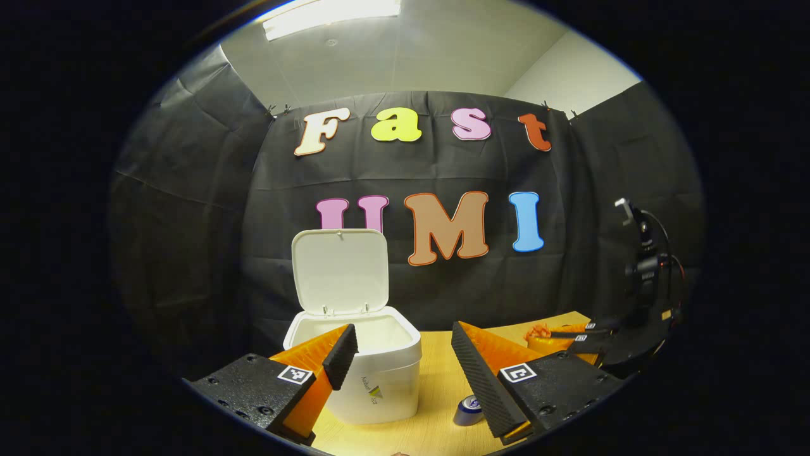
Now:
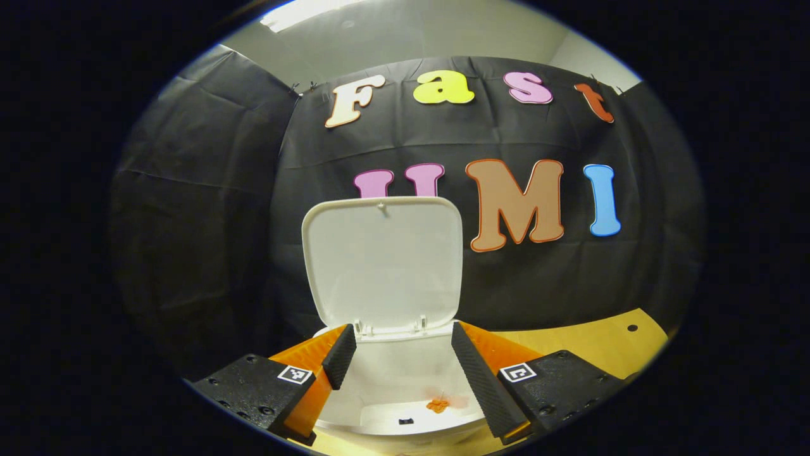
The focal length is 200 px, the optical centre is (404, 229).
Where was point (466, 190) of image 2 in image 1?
[405, 217]
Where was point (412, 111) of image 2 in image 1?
[368, 147]
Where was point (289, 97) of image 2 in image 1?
[265, 119]
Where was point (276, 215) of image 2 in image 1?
[248, 231]
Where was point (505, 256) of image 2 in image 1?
[438, 268]
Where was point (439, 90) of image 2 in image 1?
[393, 128]
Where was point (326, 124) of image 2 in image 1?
[295, 152]
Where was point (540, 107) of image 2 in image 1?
[476, 144]
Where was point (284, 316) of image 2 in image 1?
[253, 319]
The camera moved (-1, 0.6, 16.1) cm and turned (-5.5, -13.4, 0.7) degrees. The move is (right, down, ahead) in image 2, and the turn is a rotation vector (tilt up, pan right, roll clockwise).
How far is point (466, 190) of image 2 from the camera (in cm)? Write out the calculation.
Match in image 1: (405, 217)
Lens distortion: too large to triangulate
Depth ≈ 55.8 cm
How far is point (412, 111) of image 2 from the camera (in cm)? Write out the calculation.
Match in image 1: (368, 147)
Lens distortion: too large to triangulate
Depth ≈ 59.8 cm
